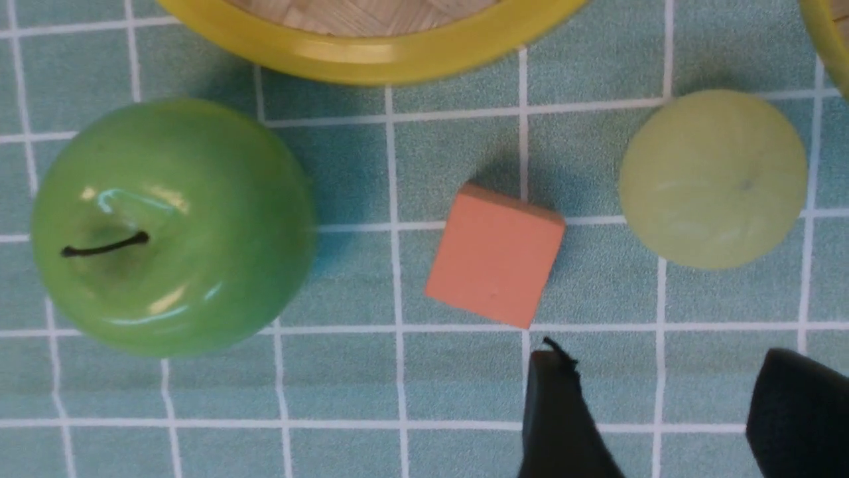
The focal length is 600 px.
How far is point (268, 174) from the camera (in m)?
0.17
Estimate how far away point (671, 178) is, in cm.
18.1
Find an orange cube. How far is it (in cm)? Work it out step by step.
Position in the image: (494, 255)
Opposite edges: (442, 238), (549, 274)
Size in the image = sqrt((549 - 442)**2 + (274 - 238)**2) = 113 px
Actual size ~ 3.5 cm
Distance = focal length * actual size / size in the image = 600 * 3.5 / 113 = 18.6 cm
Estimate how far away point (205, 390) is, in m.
0.24
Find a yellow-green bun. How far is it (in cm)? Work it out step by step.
Position in the image: (714, 178)
Opposite edges: (712, 89), (712, 269)
Size in the image = 269 - 89 = 180 px
Actual size ~ 5.4 cm
Distance = focal length * actual size / size in the image = 600 * 5.4 / 180 = 18.0 cm
